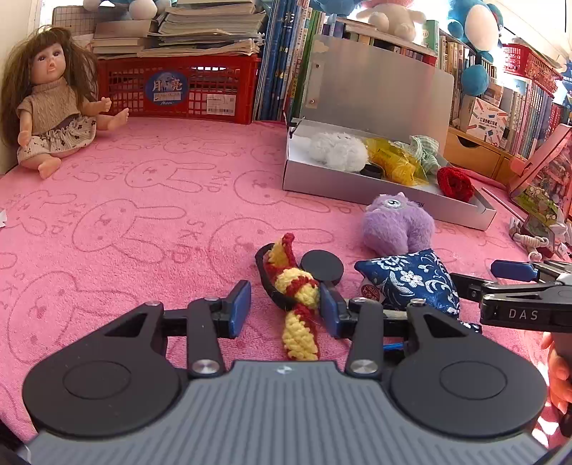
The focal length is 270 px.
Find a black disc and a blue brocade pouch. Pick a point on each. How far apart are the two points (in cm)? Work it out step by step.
Black disc: pixel (322, 265), depth ≈ 19.5 cm
Blue brocade pouch: pixel (411, 281), depth ≈ 15.7 cm
Offset in the image plane ≈ 5.5 cm
Depth offset = 19.5 - 15.7 = 3.8 cm
Total distance = sqrt(offset in the image plane^2 + depth offset^2) = sqrt(5.5^2 + 3.8^2) = 6.7 cm
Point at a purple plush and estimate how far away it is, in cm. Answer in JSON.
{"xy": [397, 224], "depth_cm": 21.8}
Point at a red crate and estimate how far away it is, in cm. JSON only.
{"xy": [179, 89], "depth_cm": 46.9}
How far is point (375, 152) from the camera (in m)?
0.379
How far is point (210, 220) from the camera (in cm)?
23.0
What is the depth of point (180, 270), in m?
0.177
